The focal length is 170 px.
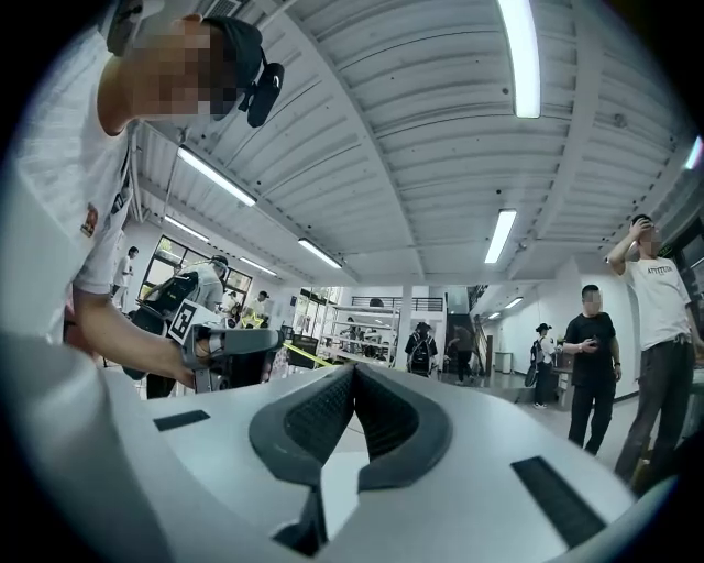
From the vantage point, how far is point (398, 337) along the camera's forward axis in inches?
154.45

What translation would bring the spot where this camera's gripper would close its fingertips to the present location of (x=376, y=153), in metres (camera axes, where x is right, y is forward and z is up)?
(0.218, 1.222, 1.246)

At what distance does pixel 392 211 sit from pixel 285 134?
1.697 meters

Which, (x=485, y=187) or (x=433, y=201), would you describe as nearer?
(x=485, y=187)

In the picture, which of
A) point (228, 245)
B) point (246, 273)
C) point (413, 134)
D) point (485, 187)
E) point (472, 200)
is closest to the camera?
point (413, 134)

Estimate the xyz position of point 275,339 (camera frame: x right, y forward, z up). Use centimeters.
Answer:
(-10.7, 20.6, -8.0)

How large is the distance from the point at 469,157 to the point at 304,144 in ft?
5.808

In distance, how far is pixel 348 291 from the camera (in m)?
5.109

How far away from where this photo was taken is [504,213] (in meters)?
1.327

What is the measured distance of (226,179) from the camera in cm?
155.4

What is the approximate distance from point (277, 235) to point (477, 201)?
3613mm

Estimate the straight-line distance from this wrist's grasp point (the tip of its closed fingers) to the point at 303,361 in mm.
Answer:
3226

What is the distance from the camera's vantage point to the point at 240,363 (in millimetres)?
209

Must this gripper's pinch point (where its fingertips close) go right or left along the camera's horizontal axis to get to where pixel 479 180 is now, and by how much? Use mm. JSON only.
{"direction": "right", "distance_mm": 1449}

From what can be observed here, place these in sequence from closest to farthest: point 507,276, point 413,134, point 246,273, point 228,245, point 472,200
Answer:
point 413,134 → point 472,200 → point 507,276 → point 228,245 → point 246,273

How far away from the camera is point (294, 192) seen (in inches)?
87.10

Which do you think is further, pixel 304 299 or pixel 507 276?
pixel 304 299

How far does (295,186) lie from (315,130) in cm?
89.6

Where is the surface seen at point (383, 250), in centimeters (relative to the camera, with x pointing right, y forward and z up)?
(58.0, 324.5, 60.6)

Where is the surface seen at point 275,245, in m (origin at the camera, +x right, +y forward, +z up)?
(-1.894, 3.742, 0.839)

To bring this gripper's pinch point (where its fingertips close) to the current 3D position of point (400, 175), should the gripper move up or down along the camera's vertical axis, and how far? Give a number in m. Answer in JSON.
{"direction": "up", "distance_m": 1.287}

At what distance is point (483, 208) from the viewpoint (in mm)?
1817

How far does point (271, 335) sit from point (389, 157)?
6.541 ft

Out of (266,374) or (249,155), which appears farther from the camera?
(249,155)

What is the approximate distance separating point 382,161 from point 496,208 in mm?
1682

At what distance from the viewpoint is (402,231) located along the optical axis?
2695 millimetres

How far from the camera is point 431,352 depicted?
2.354m
